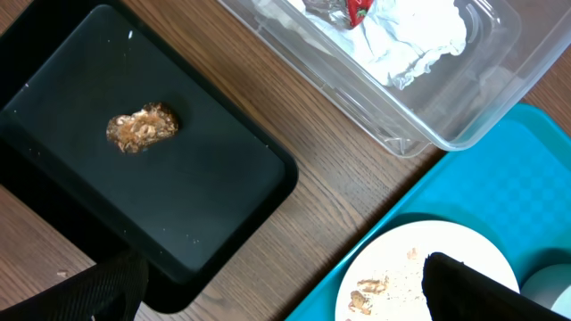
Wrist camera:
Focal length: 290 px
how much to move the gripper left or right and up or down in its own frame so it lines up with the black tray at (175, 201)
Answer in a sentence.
To center the black tray at (175, 201) on the tool axis, the gripper moves 0.114 m to the left and 0.095 m down.
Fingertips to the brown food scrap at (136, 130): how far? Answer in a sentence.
It's 0.235 m.
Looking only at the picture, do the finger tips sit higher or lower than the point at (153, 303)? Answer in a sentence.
The finger tips are higher in the picture.
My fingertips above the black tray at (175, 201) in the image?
No.
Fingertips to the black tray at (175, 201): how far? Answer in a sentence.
It's 0.231 m.
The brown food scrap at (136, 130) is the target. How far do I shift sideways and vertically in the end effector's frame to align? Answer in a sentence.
Move 0.142 m to the left and 0.022 m down.
